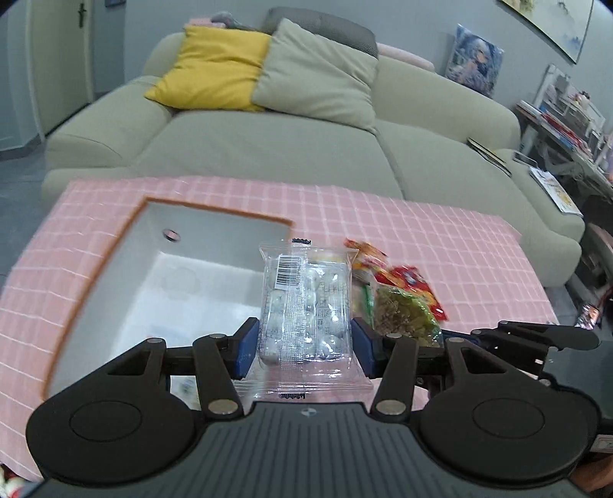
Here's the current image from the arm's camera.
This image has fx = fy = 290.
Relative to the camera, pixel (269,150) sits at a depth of 27.3 inches.
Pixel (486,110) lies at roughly 44.3 inches from the camera.
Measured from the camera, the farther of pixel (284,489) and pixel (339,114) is pixel (339,114).
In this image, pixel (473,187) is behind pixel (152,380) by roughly 30.1 inches.
